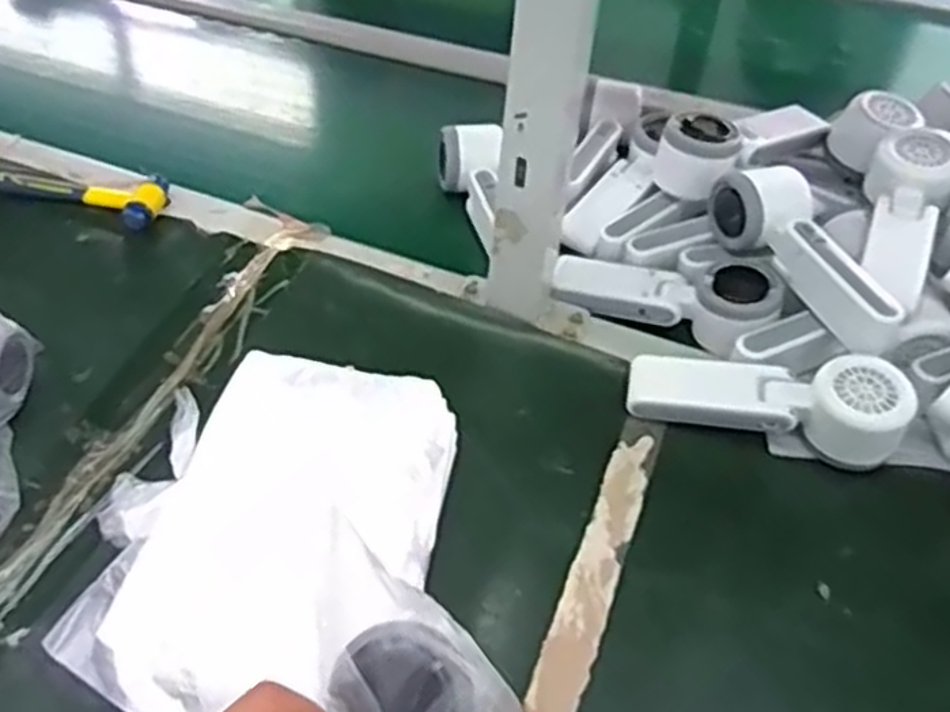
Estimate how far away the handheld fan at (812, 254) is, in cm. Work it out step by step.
Endpoints: (722, 177), (899, 327)
Physical size ≈ 16.4 cm
Apparent size = √((899 - 722)² + (327 - 177)²) = 232 px
Focal length ≈ 910 px
Distance = focal length × physical size / apparent size = 910 × 16.4 / 232 = 64.3 cm
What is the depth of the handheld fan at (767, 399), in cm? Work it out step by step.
Endpoints: (625, 406), (918, 406)
Physical size ≈ 19.4 cm
Apparent size = 918 - 625 = 293 px
Distance = focal length × physical size / apparent size = 910 × 19.4 / 293 = 60.3 cm
